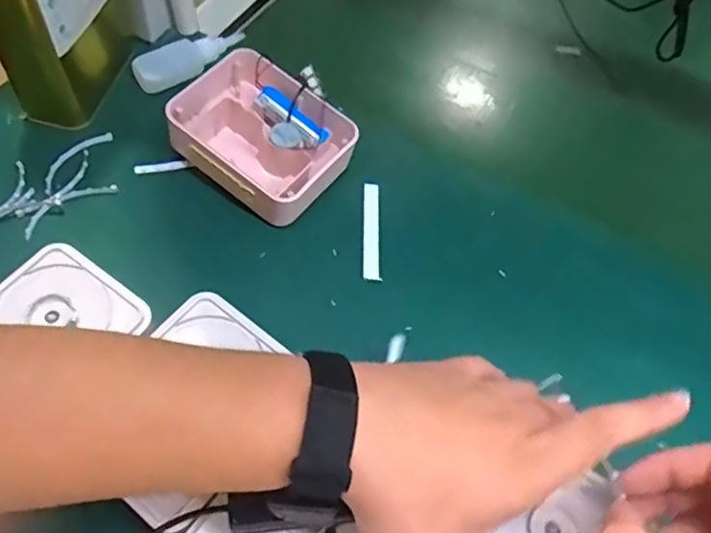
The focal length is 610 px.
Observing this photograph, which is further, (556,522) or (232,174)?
(232,174)

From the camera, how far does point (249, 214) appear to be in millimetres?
475

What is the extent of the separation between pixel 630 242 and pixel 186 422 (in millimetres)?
394

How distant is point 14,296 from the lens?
0.377m

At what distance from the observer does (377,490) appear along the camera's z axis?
0.913ft

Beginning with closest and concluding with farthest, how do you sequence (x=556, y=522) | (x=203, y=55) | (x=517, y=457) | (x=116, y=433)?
1. (x=116, y=433)
2. (x=517, y=457)
3. (x=556, y=522)
4. (x=203, y=55)

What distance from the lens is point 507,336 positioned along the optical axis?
484 millimetres

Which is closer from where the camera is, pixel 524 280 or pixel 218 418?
pixel 218 418

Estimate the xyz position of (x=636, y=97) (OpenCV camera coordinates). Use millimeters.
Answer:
(380, -230, 860)

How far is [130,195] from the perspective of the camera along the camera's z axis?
48.2cm

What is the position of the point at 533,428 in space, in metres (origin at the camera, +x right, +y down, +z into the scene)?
(0.089, 0.082, 0.318)

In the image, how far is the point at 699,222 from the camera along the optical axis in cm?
88.5

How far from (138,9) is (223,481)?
42.6 cm

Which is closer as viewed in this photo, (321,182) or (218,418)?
(218,418)

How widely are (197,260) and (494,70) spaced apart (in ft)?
1.825

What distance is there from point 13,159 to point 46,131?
41 mm

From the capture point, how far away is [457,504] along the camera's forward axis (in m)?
0.284

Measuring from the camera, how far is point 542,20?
2.725 ft

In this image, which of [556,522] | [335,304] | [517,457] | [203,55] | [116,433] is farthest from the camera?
[203,55]

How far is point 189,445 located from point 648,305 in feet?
1.253

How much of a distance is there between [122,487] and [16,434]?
0.052 metres

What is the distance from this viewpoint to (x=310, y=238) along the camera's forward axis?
470 millimetres

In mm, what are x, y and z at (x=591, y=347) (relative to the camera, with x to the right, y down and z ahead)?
(181, 63, 485)
